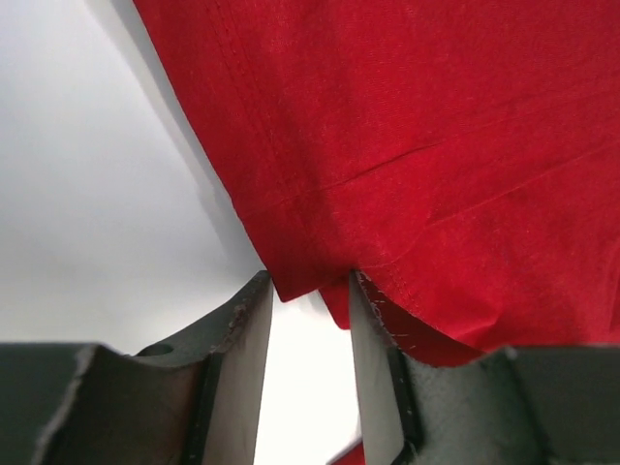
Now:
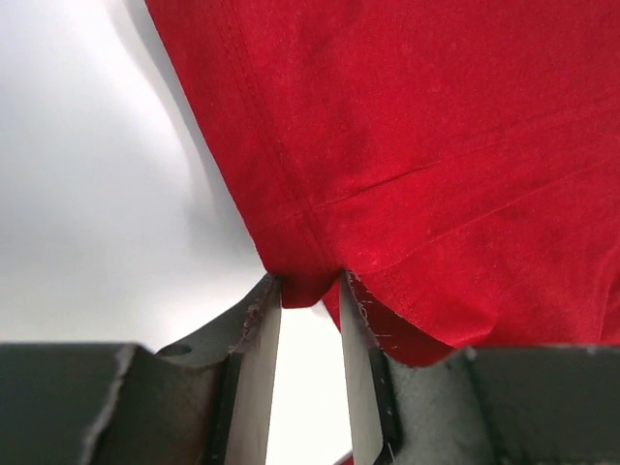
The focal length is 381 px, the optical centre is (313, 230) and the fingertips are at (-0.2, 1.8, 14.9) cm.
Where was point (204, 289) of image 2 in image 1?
[198, 293]
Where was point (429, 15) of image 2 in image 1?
out of view
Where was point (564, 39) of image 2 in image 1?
[581, 3]
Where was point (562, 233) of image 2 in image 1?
[573, 218]
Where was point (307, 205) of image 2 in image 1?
[299, 190]
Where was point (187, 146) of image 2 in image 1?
[168, 124]
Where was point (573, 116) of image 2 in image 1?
[590, 91]
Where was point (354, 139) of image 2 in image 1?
[352, 114]
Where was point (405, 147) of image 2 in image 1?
[408, 124]
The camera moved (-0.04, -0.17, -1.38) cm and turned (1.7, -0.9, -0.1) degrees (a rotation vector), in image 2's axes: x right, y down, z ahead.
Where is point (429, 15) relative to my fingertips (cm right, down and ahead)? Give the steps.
Same point in image 1: out of view, so can't triangulate
Depth by eye ≈ 14.7 cm
Right of the camera = (x - centre x) × depth / focal length = (429 - 313) × 14.7 / 381 = 4.5 cm
Down from the camera = (y - centre y) × depth / focal length = (15 - 230) × 14.7 / 381 = -8.3 cm
Offset = (right, down, depth) - fingertips = (4.5, -8.3, 14.7) - (-0.2, 1.8, 14.9) = (4.7, -10.1, -0.2) cm
Is that point where the fingertips would close? no
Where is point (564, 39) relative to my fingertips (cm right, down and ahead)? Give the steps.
Same point in image 1: (581, 3)
Lens distortion: small, but the shift is too small to rely on once the turn is undone
Depth by eye ≈ 17.1 cm
Right of the camera = (x - centre x) × depth / focal length = (564 - 313) × 17.1 / 381 = 11.3 cm
Down from the camera = (y - centre y) × depth / focal length = (39 - 230) × 17.1 / 381 = -8.6 cm
Offset = (right, down, depth) - fingertips = (11.3, -8.6, 17.1) - (-0.2, 1.8, 14.9) = (11.5, -10.4, 2.2) cm
Is that point where the fingertips would close? no
